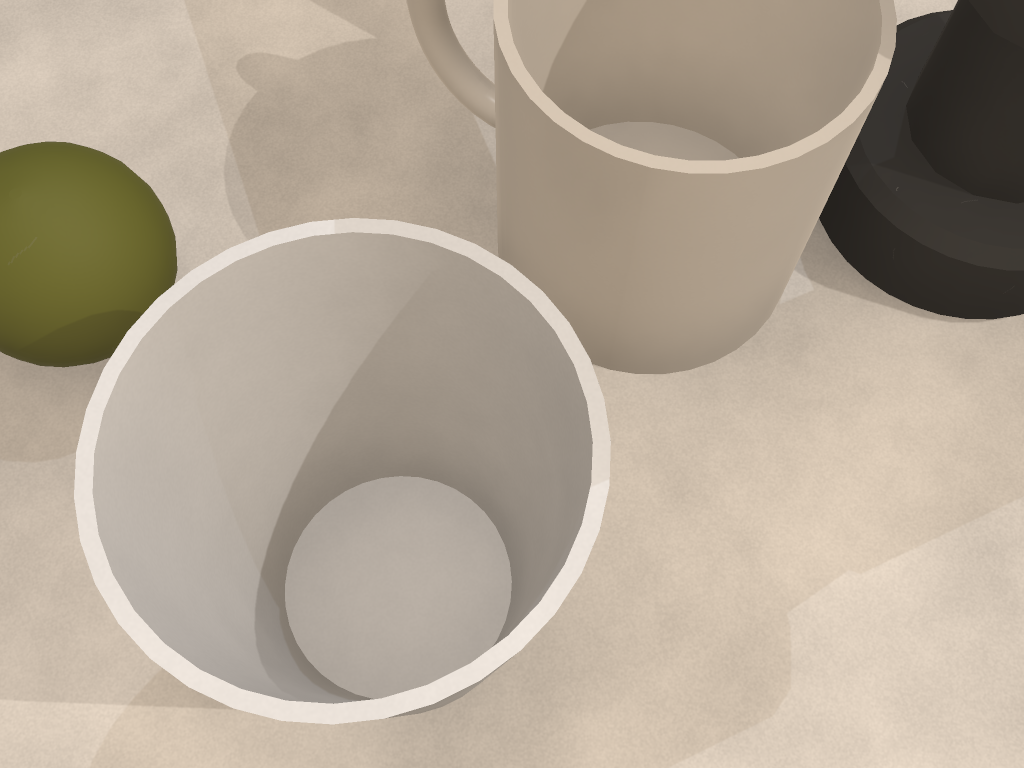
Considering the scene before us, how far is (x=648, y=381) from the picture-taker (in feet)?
0.982

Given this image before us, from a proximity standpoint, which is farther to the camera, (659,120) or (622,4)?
(659,120)

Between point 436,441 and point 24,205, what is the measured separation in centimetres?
10.9

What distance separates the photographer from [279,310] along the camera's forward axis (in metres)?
0.214

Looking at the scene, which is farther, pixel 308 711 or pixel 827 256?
pixel 827 256

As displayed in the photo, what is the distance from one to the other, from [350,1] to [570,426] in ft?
0.686

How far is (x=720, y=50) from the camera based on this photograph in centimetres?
29.3

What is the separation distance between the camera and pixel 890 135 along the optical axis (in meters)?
0.289

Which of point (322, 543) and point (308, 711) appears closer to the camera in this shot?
point (308, 711)

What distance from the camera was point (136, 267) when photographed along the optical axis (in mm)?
268

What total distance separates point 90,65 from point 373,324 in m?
0.177

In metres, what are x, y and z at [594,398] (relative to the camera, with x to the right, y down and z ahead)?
(0.014, 0.002, 0.187)

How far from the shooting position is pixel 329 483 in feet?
0.902

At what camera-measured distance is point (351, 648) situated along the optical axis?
10.51 inches

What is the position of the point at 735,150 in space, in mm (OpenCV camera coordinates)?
(65, -68, 322)

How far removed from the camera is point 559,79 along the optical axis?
0.297 m

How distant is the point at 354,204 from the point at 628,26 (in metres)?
0.092
